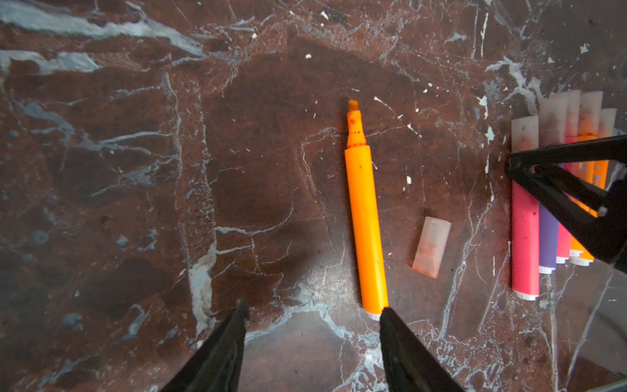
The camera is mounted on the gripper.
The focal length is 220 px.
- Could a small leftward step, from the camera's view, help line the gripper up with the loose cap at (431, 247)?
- No.
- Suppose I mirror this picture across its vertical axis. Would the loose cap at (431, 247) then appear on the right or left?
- Left.
